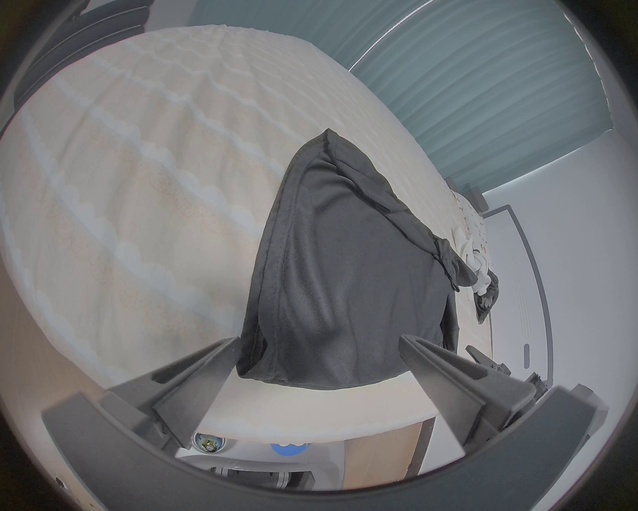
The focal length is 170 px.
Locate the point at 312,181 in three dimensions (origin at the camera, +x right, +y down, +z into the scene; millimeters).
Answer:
(-6, -84, 188)

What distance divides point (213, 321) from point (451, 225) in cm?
90.1

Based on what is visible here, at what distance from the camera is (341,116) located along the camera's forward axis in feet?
1.052

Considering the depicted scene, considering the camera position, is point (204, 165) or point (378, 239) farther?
point (378, 239)

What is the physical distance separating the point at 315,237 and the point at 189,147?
14.9 centimetres

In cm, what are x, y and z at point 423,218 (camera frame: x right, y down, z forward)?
(27.8, -9.6, 40.6)

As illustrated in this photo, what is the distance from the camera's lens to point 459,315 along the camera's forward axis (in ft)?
1.363

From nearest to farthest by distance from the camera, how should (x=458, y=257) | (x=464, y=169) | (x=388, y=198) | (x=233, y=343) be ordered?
(x=233, y=343)
(x=388, y=198)
(x=458, y=257)
(x=464, y=169)

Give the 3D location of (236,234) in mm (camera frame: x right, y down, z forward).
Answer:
(-64, -17, 129)

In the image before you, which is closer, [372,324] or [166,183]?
[166,183]

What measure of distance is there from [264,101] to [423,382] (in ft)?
1.106

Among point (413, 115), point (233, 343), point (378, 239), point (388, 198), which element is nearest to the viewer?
point (233, 343)

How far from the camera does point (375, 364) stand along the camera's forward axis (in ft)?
0.535

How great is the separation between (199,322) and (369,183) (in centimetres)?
25.9

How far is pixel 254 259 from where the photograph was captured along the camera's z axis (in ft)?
0.433

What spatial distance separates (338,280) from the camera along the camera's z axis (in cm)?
17.1

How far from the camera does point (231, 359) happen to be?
3.13 inches

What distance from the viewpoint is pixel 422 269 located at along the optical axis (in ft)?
0.981

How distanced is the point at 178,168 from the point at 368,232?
0.220 metres

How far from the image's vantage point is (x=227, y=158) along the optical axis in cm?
14.1

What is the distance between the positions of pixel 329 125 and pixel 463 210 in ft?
4.390

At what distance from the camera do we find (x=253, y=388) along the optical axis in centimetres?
9.9

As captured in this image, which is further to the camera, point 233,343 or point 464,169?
point 464,169
